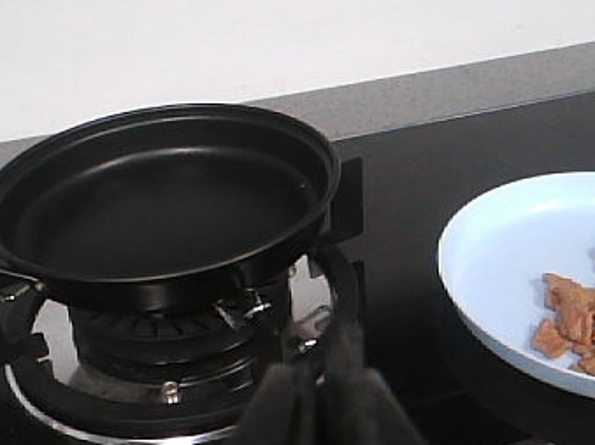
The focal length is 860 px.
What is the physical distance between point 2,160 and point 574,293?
40.8 cm

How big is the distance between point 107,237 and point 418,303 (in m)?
0.16

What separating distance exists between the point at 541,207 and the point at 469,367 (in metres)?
0.14

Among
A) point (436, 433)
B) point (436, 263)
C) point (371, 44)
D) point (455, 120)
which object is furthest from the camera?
point (371, 44)

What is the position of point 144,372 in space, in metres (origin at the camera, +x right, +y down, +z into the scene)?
(-0.069, 0.068, 0.393)

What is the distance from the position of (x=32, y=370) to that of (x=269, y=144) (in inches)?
6.27

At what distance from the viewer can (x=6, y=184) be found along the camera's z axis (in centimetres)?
41.5

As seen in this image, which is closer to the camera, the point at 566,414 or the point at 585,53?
the point at 566,414

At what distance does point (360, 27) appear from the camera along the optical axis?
691mm

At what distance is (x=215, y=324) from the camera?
387mm

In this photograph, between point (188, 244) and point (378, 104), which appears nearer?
point (188, 244)

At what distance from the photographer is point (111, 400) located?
1.253 ft

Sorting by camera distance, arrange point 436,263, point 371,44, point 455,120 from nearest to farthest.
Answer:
point 436,263 → point 455,120 → point 371,44

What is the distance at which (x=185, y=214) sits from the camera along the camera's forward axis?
41.8cm

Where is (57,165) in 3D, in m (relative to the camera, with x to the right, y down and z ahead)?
(-0.121, -0.029, 0.443)

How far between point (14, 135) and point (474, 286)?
0.38 metres

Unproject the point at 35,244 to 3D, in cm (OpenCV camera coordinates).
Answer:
(-11.8, 1.0, 39.7)

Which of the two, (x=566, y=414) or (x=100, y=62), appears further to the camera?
(x=100, y=62)

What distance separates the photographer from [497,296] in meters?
0.44

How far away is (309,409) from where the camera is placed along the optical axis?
0.10m

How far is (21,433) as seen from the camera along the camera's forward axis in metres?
0.39

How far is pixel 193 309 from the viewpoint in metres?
0.35

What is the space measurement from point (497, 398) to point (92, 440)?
18.0 cm
